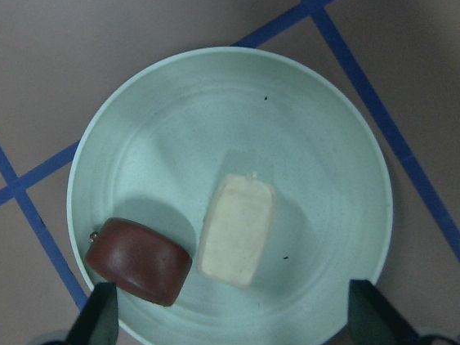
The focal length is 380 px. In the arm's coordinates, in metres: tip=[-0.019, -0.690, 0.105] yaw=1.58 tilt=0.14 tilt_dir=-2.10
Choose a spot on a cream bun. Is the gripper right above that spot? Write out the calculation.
Cream bun: pixel (236, 230)
Where the gripper would land: (234, 253)
Error right in the image ≈ 0.001 m
Error up in the image ≈ 0.013 m
Image right, in the arm's axes = (cos(yaw), sin(yaw)) = (cos(1.58), sin(1.58)) = (-0.009, 1.000)
Image up, in the arm's axes = (-sin(yaw), cos(yaw)) = (-1.000, -0.009)
Move = error right × image right + error up × image up = 0.001 × (-0.009, 1.000) + 0.013 × (-1.000, -0.009) = (-0.013, 0.001) m
Target = tip + move = (-0.019, -0.690) + (-0.013, 0.001) = (-0.032, -0.689) m
Length of the move = √((-0.013)² + 0.001²) = 0.013 m
Lined up (within 0.02 m)? 0.013 < 0.02, so yes
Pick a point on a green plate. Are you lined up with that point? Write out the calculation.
Green plate: pixel (328, 136)
Where the gripper would land: (234, 253)
Error right in the image ≈ 0.059 m
Error up in the image ≈ 0.065 m
Image right, in the arm's axes = (cos(yaw), sin(yaw)) = (cos(1.58), sin(1.58)) = (-0.009, 1.000)
Image up, in the arm's axes = (-sin(yaw), cos(yaw)) = (-1.000, -0.009)
Move = error right × image right + error up × image up = 0.059 × (-0.009, 1.000) + 0.065 × (-1.000, -0.009) = (-0.066, 0.058) m
Target = tip + move = (-0.019, -0.690) + (-0.066, 0.058) = (-0.085, -0.632) m
Length of the move = √((-0.066)² + 0.058²) = 0.088 m
Lined up (within 0.02 m)? 0.088 ≥ 0.02, so no
